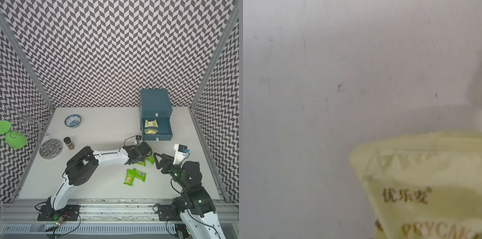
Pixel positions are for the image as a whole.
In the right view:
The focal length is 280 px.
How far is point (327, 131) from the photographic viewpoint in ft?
0.394

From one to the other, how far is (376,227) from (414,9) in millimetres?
78

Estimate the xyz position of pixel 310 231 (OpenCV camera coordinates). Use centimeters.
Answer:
(-1.7, 3.7, 11.8)

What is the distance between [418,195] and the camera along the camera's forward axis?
8.3 centimetres

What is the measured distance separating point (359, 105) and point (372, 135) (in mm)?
12

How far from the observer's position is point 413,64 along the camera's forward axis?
0.113 m

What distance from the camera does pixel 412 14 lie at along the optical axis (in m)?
0.114

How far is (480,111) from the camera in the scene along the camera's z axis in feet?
0.349

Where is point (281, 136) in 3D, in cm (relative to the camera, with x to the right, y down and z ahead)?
(-3.0, 0.5, 12.5)

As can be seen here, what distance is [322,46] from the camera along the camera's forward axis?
0.403 ft

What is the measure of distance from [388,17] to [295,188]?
7.2 cm

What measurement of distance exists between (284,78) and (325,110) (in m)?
0.021

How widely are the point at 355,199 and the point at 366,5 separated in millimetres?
72

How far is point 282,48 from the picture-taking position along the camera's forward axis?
5.00 inches

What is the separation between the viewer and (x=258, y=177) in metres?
0.126

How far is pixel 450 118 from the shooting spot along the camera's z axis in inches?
4.29

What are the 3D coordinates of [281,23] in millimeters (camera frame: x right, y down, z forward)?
(-32, -38, 128)
